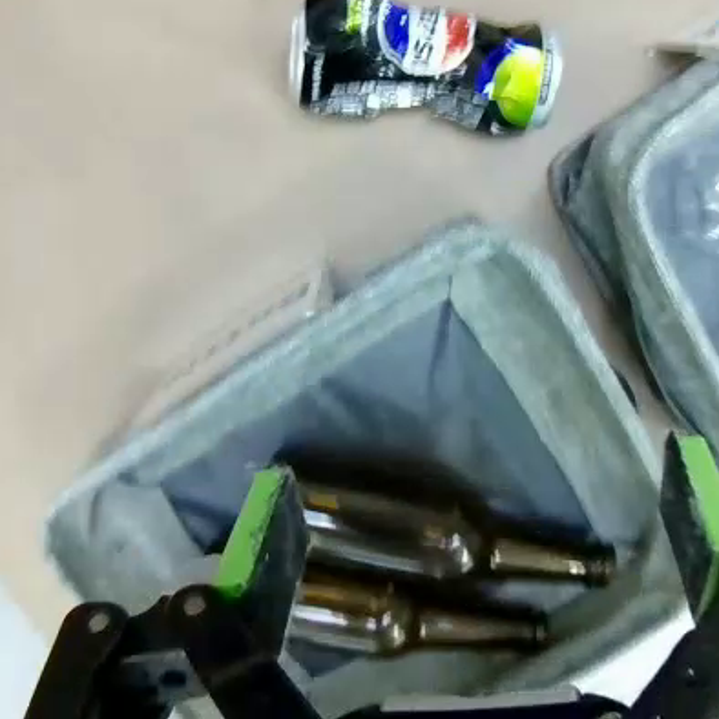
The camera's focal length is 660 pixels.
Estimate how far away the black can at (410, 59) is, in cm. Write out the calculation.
Actual size ≈ 12.9 cm
Opposite edges: (291, 45), (560, 77)
Size in the image = sqrt((560 - 291)^2 + (77 - 45)^2) = 271 px
Depth = focal length * actual size / size in the image = 660 * 12.9 / 271 = 31.4 cm
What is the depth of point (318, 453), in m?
0.37
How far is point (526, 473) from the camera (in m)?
0.36
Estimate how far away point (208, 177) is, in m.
0.36
